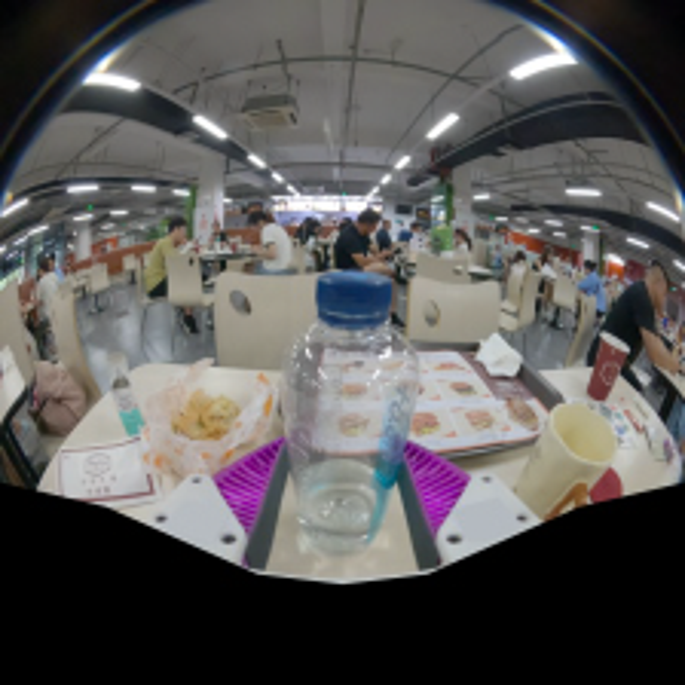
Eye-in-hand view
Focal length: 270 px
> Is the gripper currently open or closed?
It appears to be open.
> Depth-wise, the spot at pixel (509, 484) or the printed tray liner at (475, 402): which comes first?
the spot at pixel (509, 484)
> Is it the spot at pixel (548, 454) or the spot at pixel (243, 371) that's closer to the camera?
the spot at pixel (548, 454)
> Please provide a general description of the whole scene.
The photo shows a busy indoor dining hall with pale chairs, overhead strip lights and many people seated at tables. In the foreground, a table holds a clear bottle with a blue cap, food in a paper wrapping, a tray with a printed sheet, and cups. Parts of a gripper with purple ribbed surfaces are visible at the near edge of the table.
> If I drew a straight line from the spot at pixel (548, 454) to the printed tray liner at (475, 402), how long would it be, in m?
0.200 m
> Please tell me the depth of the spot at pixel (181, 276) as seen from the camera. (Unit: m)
1.630 m
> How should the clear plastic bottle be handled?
Grip it gently around its sides and keep it upright, as the thin plastic could crumple under too much force.
